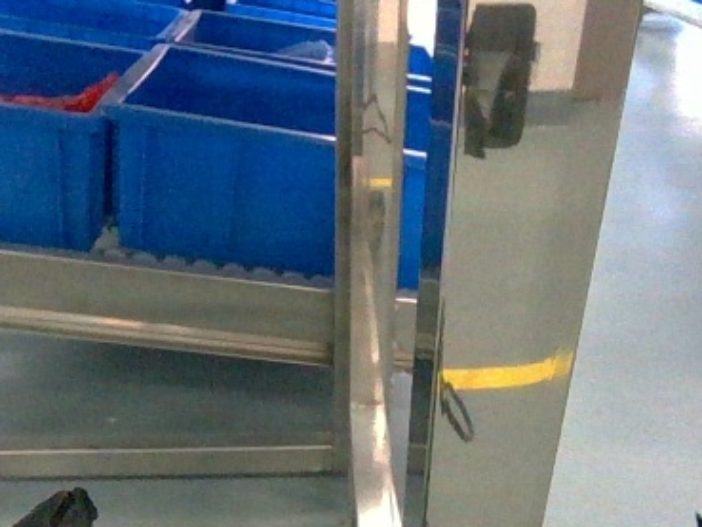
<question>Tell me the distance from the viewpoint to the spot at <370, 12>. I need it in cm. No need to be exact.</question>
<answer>72</answer>
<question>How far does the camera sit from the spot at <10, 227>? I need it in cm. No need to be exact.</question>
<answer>89</answer>
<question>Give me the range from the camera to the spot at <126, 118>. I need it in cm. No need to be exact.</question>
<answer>83</answer>
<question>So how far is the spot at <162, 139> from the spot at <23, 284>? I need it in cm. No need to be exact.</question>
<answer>23</answer>
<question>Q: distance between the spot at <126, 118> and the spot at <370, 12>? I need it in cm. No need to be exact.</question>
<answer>29</answer>
